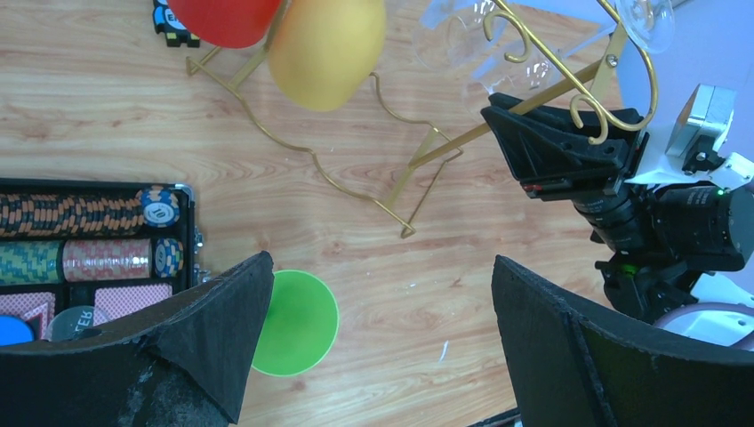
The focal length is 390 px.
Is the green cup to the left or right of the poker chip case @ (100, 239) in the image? right
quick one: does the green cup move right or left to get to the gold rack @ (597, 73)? right
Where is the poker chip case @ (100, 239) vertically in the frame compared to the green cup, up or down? up
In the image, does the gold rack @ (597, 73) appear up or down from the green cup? up
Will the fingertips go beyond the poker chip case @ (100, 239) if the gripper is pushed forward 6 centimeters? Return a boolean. false
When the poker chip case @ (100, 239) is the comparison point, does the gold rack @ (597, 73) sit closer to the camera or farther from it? closer
